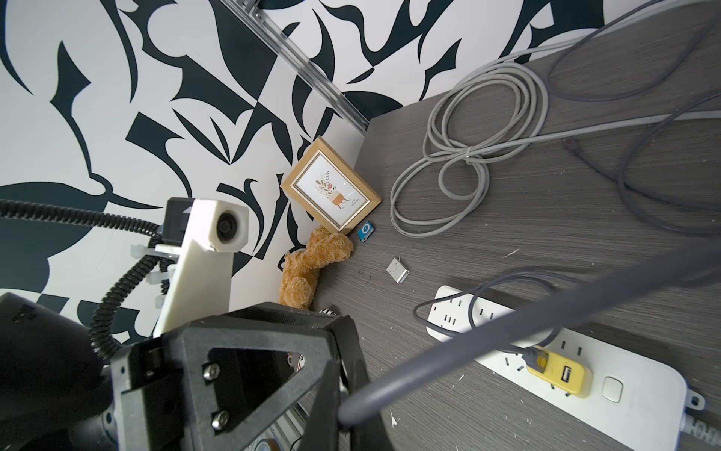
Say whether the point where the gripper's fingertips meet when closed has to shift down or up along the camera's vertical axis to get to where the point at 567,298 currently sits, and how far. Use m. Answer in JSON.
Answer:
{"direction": "up", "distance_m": 0.037}

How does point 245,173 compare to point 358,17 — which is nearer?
point 358,17

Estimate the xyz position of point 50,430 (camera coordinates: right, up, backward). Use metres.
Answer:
(-0.159, -0.102, -0.135)

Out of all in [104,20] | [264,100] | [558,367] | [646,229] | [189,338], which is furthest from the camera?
[264,100]

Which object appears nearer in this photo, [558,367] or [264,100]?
[558,367]

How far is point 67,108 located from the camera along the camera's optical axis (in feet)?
1.36

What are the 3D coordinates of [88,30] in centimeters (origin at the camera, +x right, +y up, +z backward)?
(-43.8, 31.2, -42.7)

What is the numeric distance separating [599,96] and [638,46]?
0.233ft

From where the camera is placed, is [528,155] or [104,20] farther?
[104,20]

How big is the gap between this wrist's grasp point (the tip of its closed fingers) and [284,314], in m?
0.09

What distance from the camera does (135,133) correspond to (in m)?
0.47

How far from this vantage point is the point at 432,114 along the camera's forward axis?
52.5cm

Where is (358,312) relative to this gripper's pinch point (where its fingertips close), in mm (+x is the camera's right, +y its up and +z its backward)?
(22, -113, -425)

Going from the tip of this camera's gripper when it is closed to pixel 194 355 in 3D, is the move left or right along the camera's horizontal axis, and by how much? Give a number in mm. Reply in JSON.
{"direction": "left", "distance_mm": 75}

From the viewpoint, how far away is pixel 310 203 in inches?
23.64

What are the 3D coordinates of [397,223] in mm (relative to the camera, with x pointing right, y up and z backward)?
(105, 8, -526)

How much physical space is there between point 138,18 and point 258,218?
0.41 metres

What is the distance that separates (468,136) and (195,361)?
0.52 m

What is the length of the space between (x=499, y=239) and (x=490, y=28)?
0.35 m

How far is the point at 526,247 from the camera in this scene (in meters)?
0.34

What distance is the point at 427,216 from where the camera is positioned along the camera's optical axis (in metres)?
0.48

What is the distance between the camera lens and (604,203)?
0.30 metres

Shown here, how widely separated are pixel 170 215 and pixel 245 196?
46.0 centimetres

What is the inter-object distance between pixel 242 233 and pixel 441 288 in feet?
1.01

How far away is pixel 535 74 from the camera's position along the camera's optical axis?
42.4cm

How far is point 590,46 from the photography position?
378 mm

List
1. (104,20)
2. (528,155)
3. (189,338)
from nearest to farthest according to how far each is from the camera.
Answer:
(189,338), (528,155), (104,20)
